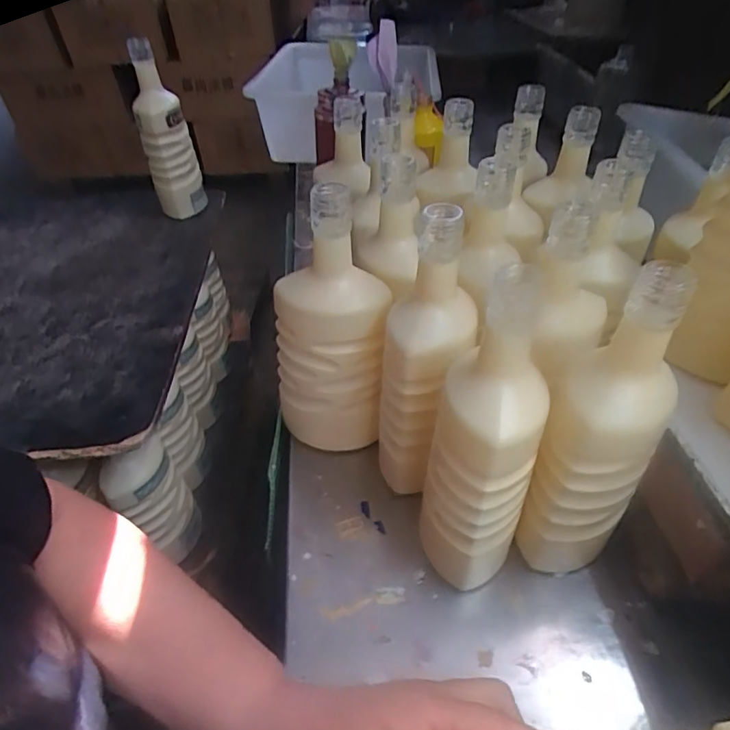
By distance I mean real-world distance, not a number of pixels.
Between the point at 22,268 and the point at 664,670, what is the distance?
84.6 cm

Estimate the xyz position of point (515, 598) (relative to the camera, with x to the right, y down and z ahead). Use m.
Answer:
(0.119, 0.184, 0.413)

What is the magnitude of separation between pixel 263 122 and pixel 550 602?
0.825 m

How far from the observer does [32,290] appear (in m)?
0.700

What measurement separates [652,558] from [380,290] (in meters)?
0.294

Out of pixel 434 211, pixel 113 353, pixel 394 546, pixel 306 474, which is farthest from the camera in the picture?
pixel 113 353

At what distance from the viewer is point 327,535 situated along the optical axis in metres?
0.452

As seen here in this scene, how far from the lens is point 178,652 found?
28.8 cm

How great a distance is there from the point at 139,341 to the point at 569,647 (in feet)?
1.744

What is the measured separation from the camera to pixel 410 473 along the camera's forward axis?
1.509 feet

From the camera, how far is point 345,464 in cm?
50.7

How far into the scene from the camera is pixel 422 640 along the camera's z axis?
38.5 centimetres

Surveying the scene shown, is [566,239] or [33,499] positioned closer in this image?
[33,499]

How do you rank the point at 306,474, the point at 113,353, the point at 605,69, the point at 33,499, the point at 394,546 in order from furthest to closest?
1. the point at 605,69
2. the point at 113,353
3. the point at 306,474
4. the point at 394,546
5. the point at 33,499

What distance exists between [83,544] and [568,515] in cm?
32.5

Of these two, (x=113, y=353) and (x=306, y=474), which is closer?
(x=306, y=474)

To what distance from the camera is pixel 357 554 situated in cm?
43.7

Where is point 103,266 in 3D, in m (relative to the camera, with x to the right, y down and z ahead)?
(-0.371, -0.140, 0.739)

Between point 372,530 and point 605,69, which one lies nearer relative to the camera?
point 372,530

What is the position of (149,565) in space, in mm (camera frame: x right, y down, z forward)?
(-135, 126, 328)

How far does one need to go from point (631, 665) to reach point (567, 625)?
4.6 centimetres

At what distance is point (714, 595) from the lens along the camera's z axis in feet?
1.254

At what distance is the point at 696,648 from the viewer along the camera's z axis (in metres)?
0.368
